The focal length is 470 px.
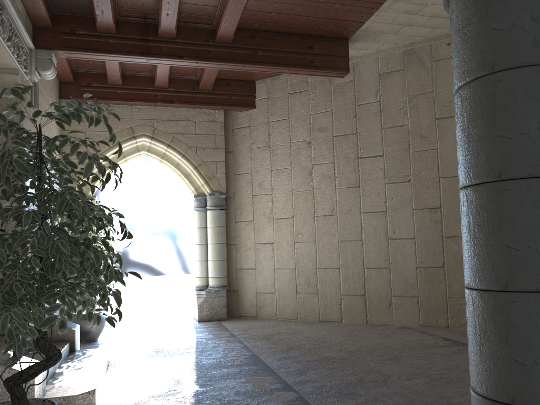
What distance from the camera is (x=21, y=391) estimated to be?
1883mm

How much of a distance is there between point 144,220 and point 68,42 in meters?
3.86

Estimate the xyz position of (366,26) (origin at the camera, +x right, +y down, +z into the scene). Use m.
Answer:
(1.06, -2.16, 5.11)

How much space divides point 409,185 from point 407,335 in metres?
1.74

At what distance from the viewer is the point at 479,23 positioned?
1021mm

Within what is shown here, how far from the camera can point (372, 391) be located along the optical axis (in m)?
3.01

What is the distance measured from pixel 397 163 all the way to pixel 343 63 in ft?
4.37

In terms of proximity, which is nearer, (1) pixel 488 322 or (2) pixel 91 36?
(1) pixel 488 322

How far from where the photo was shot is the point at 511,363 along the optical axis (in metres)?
0.96

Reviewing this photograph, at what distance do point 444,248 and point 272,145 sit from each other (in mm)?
2632

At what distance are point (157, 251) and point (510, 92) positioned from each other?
7.52 metres

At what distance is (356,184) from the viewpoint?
5.82 m

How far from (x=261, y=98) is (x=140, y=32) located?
216 cm

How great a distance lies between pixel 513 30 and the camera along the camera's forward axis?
0.98 m

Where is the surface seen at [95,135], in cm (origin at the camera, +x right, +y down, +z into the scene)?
(-229, -117, 612)

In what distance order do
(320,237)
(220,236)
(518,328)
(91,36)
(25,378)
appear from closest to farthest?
(518,328) → (25,378) → (91,36) → (320,237) → (220,236)

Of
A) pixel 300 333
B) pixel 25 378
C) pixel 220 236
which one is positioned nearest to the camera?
pixel 25 378

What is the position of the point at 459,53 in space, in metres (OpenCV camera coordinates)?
(0.44, -0.39, 1.08)

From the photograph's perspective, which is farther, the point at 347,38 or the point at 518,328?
the point at 347,38

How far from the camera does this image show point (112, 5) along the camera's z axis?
4.18 meters

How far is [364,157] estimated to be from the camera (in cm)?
578

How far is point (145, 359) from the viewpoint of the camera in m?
4.13

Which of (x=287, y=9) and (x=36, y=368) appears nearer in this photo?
(x=36, y=368)
